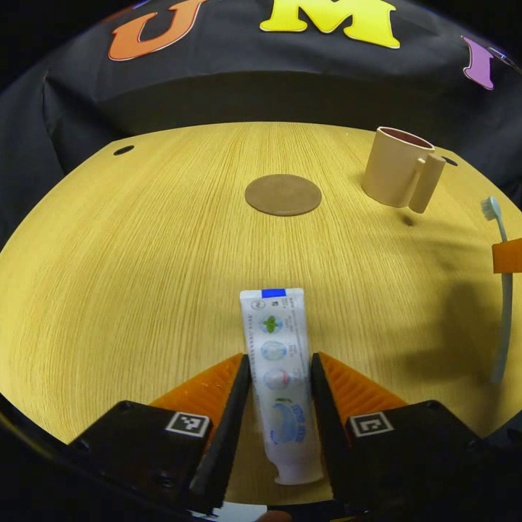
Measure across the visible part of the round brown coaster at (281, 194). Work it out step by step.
Actual size ≈ 8.9 cm
Opposite edges: (245, 195), (321, 195)
Apparent size = 321 − 245 = 76 px
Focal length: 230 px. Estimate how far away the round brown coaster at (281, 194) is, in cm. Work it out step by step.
Distance from the camera = focal length × actual size / apparent size = 230 × 8.9 / 76 = 26.9 cm
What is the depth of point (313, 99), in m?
0.408
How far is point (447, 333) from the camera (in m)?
0.155
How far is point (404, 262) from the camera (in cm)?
20.3
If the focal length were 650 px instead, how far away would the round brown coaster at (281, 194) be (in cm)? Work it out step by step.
Distance from the camera = focal length × actual size / apparent size = 650 × 8.9 / 76 = 76.1 cm
